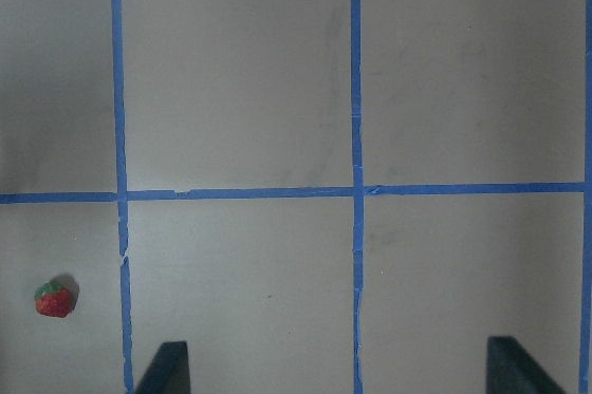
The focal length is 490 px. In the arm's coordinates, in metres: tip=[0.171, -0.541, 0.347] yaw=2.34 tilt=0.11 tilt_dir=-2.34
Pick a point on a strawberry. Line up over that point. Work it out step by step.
Strawberry: pixel (53, 297)
Where the gripper would land: (315, 232)
Gap right in the picture ~ -0.261 m
Gap up in the picture ~ -0.056 m
Picture right, in the arm's axes = (cos(yaw), sin(yaw)) = (cos(2.34), sin(2.34)) = (-0.696, 0.718)
Picture up, in the arm's axes = (-sin(yaw), cos(yaw)) = (-0.718, -0.696)
Move = gap right * picture right + gap up * picture up = -0.261 * (-0.696, 0.718) + (-0.056) * (-0.718, -0.696) = (0.222, -0.148) m
Target = tip + move = (0.171, -0.541) + (0.222, -0.148) = (0.393, -0.689) m
Distance to move = sqrt(0.222**2 + (-0.148)**2) = 0.267 m
Already lined up (within 0.02 m)? 0.267 >= 0.02, so no
